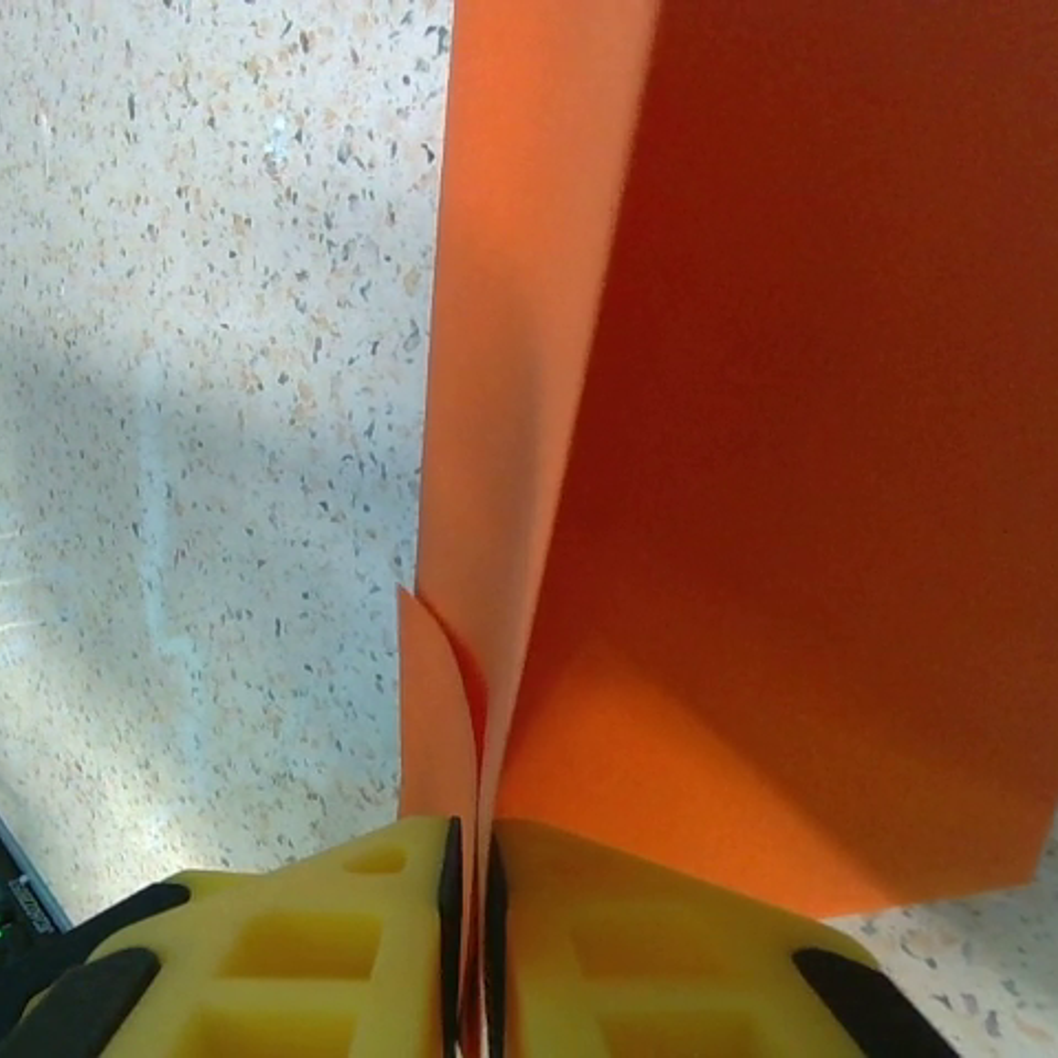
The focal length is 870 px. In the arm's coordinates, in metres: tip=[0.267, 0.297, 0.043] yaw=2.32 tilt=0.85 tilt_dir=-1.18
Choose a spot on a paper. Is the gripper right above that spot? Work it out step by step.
Paper: pixel (785, 486)
Where the gripper would land: (601, 789)
Offset right in the picture ≈ 0.021 m
Offset up in the picture ≈ 0.040 m
Picture right, in the arm's axes = (cos(yaw), sin(yaw)) = (cos(2.32), sin(2.32)) = (-0.681, 0.732)
Picture up, in the arm's axes = (-sin(yaw), cos(yaw)) = (-0.732, -0.681)
Move = offset right × picture right + offset up × picture up = 0.021 × (-0.681, 0.732) + 0.040 × (-0.732, -0.681) = (-0.044, -0.012) m
Target = tip + move = (0.267, 0.297) + (-0.044, -0.012) = (0.223, 0.285) m
Distance to move = √((-0.044)² + (-0.012)²) = 0.046 m
Lined up (within 0.02 m)? 0.046 ≥ 0.02, so no
